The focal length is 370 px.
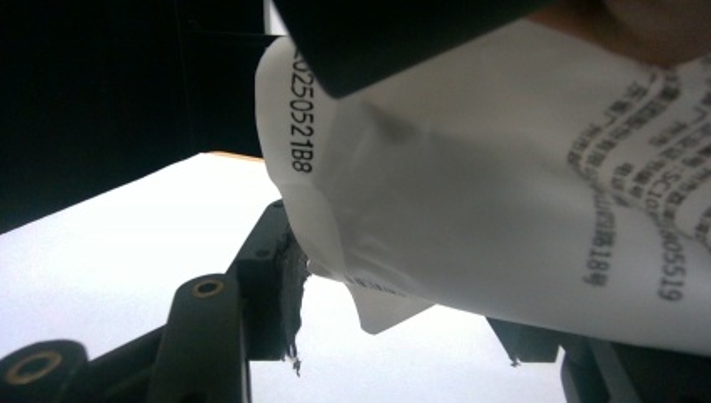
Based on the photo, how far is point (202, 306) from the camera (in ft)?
0.220

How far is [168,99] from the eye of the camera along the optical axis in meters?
1.246

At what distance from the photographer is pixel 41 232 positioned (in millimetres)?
326

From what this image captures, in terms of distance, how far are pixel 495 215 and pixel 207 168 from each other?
49.2 cm

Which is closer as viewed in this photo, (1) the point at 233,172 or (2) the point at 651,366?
(2) the point at 651,366

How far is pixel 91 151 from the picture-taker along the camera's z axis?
3.540ft

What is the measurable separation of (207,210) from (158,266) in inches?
3.97

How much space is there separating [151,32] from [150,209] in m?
1.041

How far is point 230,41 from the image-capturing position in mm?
1255

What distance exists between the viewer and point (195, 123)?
4.412 ft

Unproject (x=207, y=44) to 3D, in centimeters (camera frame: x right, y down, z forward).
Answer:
(-51.7, -54.7, 126.9)

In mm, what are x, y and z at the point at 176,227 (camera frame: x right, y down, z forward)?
(-172, 26, 352)

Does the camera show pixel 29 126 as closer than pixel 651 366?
No

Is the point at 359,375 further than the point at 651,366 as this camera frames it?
Yes

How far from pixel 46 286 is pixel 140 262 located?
0.061 metres

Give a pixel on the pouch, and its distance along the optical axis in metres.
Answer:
(503, 202), 0.055 metres

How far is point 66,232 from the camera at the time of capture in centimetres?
33.0

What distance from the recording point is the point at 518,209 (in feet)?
0.181
